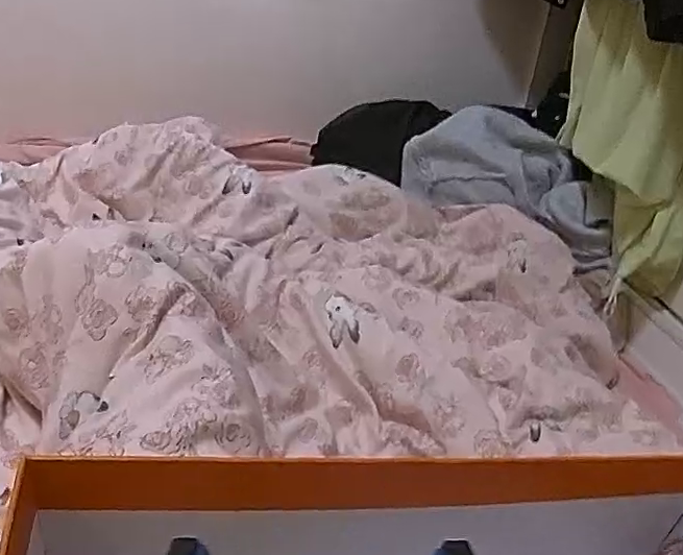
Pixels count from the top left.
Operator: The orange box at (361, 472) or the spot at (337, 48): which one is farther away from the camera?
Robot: spot at (337, 48)
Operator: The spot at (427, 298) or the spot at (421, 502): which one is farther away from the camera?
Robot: spot at (427, 298)
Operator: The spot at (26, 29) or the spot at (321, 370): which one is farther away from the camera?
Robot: spot at (26, 29)
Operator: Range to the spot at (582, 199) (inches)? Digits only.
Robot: 44.2
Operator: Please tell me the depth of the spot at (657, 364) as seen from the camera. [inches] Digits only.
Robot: 39.1
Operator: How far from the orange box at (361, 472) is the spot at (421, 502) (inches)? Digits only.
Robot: 1.0
